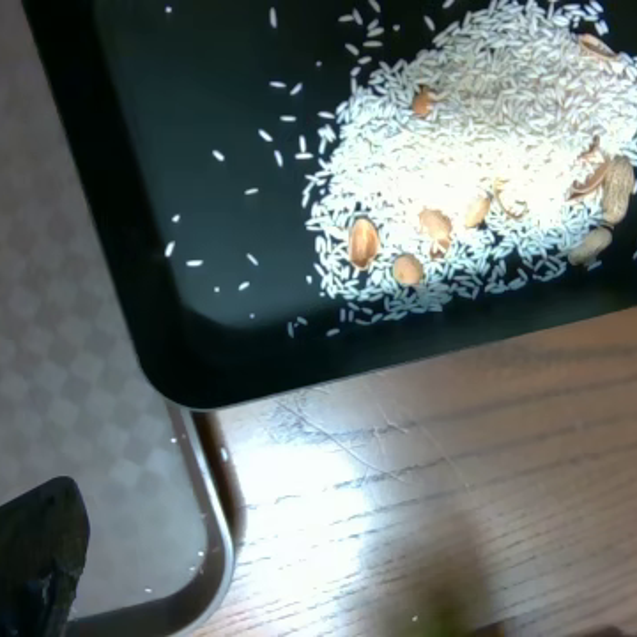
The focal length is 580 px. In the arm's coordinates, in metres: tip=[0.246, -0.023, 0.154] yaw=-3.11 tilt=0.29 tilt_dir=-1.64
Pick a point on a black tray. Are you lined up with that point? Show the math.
Black tray: at (160, 64)
Spot straight below the gripper: (348, 350)
Offset right in the picture ≈ -0.078 m
Offset up in the picture ≈ 0.118 m
Picture right, in the arm's axes = (cos(yaw), sin(yaw)) = (cos(-3.11), sin(-3.11)) = (-1.000, -0.032)
Picture up, in the arm's axes = (-sin(yaw), cos(yaw)) = (0.032, -1.000)
Move = offset right * picture right + offset up * picture up = -0.078 * (-1.000, -0.032) + 0.118 * (0.032, -1.000) = (0.082, -0.116) m
Target = tip + move = (0.246, -0.023) + (0.082, -0.116) = (0.328, -0.139) m
Length of the move = sqrt(0.082^2 + (-0.116)^2) = 0.142 m
Lined up (within 0.02 m)? 0.142 >= 0.02, so no
